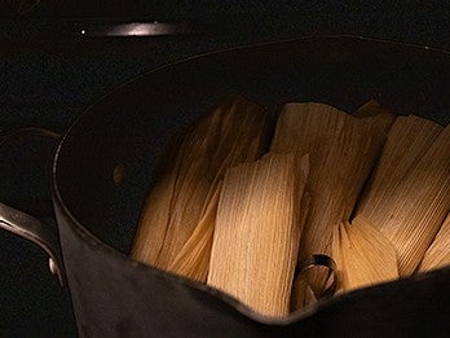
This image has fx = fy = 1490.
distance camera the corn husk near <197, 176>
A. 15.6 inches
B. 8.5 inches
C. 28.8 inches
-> C
